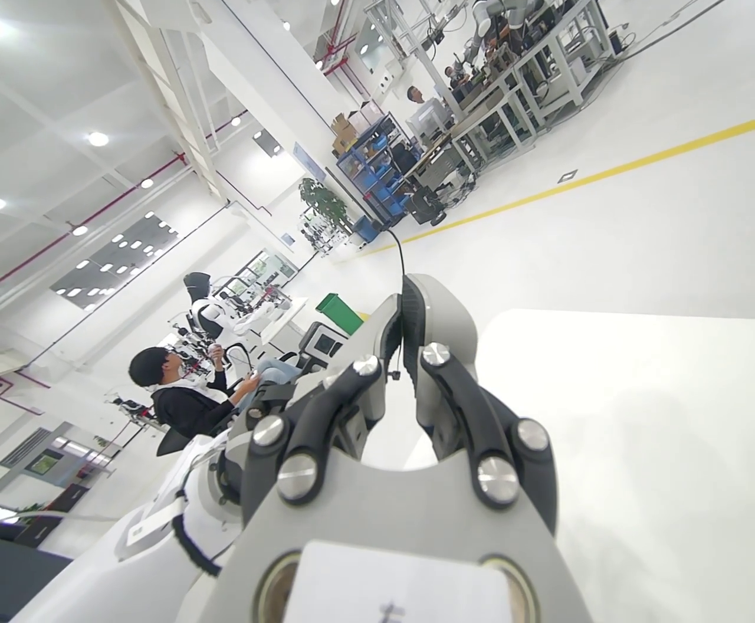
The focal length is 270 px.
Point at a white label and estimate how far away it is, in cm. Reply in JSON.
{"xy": [342, 583], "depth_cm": 4.2}
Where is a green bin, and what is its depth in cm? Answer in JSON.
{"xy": [331, 305], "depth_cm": 252.5}
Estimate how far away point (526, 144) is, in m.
3.169
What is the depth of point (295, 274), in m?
6.046
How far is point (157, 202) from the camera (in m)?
5.269
